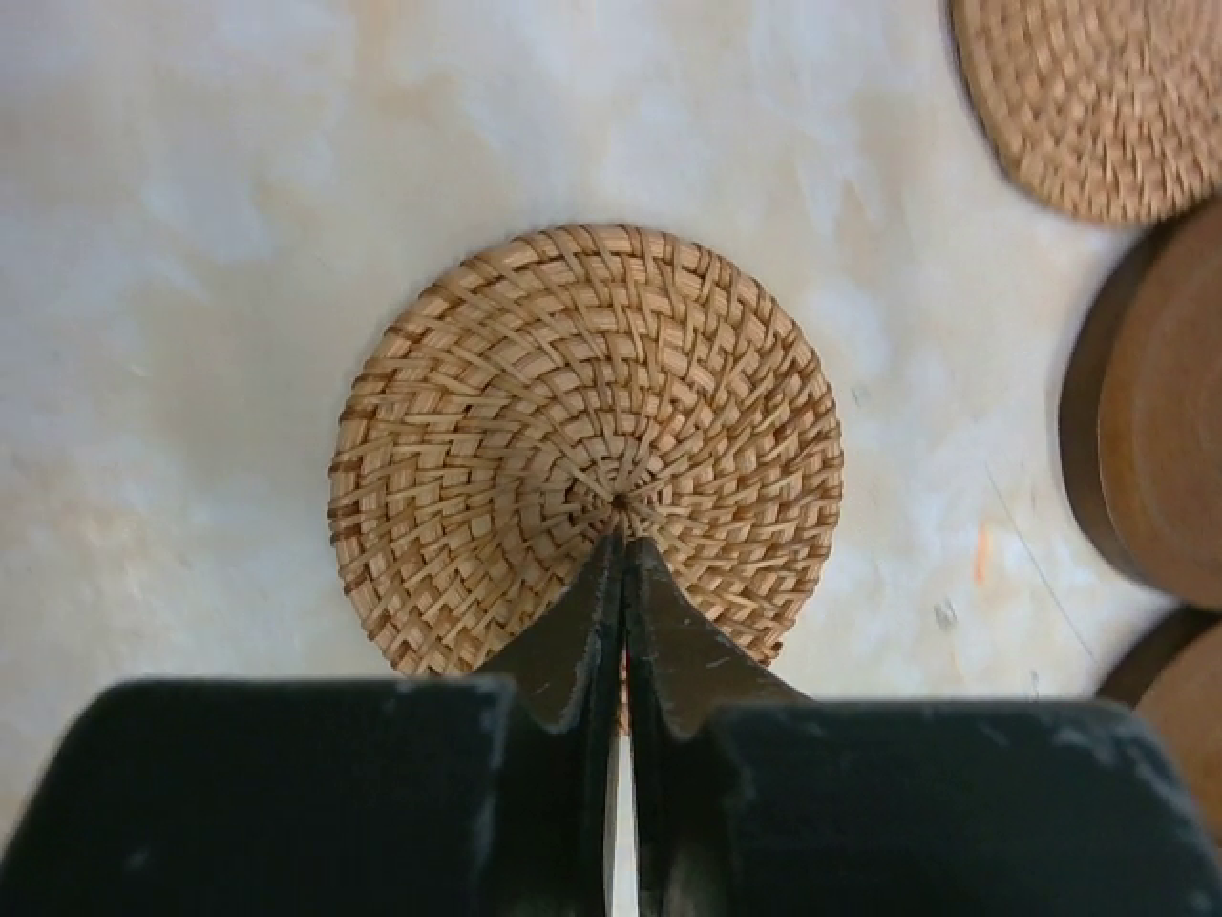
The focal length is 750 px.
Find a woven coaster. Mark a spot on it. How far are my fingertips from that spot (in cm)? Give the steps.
Where the fingertips would meet: at (625, 556), depth ≈ 14.9 cm
Woven coaster: at (587, 381), depth ≈ 14.8 cm
Forward = object depth − fingertip depth = 14.8 − 14.9 = -0.1 cm
Right of the fingertips ≈ -0.8 cm
Down from the fingertips ≈ -3.5 cm
Distance = √(forward² + right² + down²) = √((-0.1)² + (-0.8)² + (-3.5)²) = 3.6 cm
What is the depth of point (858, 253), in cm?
16.4
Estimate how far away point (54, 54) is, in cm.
12.2
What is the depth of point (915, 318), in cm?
17.0
